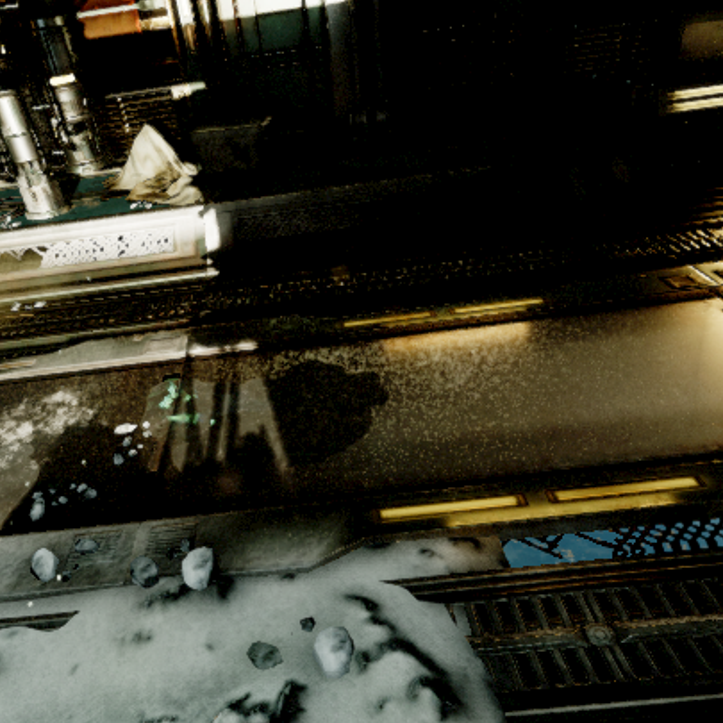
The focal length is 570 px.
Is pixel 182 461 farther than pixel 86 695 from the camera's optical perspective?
Yes

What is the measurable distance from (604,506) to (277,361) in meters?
2.06

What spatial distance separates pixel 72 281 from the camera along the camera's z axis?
502 cm

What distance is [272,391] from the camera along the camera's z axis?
3453 millimetres

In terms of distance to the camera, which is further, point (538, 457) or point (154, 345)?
point (154, 345)

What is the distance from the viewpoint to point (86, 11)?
19.4 feet

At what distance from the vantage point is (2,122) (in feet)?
15.9

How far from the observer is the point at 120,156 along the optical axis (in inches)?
263

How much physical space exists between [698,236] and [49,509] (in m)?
5.04

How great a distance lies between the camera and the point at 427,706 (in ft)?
5.76

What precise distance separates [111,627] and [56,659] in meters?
0.22

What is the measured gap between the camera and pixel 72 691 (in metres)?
1.90

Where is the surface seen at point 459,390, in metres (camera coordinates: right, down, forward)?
(0.54, 0.16, 3.37)

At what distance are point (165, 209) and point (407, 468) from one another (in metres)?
3.71

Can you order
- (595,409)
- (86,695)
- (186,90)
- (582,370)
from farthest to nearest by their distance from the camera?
(186,90) → (582,370) → (595,409) → (86,695)

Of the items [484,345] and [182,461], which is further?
[484,345]

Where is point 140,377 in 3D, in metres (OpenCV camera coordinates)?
(-1.49, 0.11, 3.67)

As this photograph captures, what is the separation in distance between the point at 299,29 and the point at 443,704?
6.46m

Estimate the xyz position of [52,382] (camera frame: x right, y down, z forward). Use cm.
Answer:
(-212, 14, 368)

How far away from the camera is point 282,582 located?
2302 mm

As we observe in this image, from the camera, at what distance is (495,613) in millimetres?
2187

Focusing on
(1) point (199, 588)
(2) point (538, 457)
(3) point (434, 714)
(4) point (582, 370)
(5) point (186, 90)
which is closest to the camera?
(3) point (434, 714)

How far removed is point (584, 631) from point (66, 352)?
141 inches
